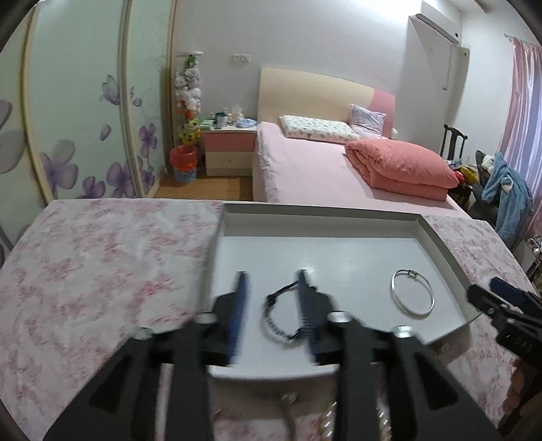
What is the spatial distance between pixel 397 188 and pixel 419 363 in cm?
126.1

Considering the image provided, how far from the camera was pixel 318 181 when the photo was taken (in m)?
1.10

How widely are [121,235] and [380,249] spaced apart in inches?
14.37

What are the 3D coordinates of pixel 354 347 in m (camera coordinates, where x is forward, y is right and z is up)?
(0.060, 0.029, -0.043)

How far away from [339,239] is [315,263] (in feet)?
0.20

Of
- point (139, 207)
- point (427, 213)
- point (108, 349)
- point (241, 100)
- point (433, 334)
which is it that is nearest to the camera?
point (108, 349)

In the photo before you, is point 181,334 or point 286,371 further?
point 286,371

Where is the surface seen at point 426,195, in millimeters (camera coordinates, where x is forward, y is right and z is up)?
(1097, 974, 162)

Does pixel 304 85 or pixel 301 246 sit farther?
pixel 304 85

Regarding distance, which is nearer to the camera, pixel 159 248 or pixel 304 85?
pixel 159 248

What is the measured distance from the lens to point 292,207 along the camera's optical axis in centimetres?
28.2

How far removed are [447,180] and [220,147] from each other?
176.9cm

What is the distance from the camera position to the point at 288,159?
129.0 centimetres

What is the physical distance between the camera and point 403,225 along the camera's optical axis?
0.31 metres

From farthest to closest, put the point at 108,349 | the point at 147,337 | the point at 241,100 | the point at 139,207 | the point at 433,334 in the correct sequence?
the point at 241,100 > the point at 139,207 > the point at 433,334 > the point at 108,349 > the point at 147,337

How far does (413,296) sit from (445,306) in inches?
2.26

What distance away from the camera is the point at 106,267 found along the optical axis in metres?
0.20

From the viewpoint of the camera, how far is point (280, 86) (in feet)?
5.65

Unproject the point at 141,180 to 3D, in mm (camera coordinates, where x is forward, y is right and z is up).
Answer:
(1393, -969, 305)

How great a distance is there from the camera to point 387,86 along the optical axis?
1.77 meters

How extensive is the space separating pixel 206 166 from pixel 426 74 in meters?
2.79

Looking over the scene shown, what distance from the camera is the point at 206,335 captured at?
0.236ft

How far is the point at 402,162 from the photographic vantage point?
1011mm
